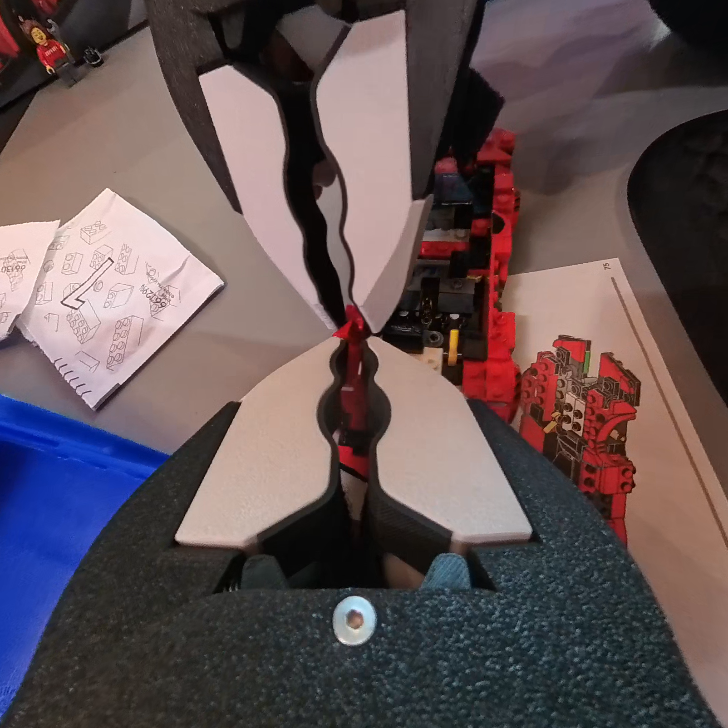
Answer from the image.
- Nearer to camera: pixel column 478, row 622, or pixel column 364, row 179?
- pixel column 478, row 622
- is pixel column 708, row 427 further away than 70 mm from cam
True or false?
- true
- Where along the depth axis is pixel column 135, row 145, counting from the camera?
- 270 mm
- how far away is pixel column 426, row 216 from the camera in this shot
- 115 mm
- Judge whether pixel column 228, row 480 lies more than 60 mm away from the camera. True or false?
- true
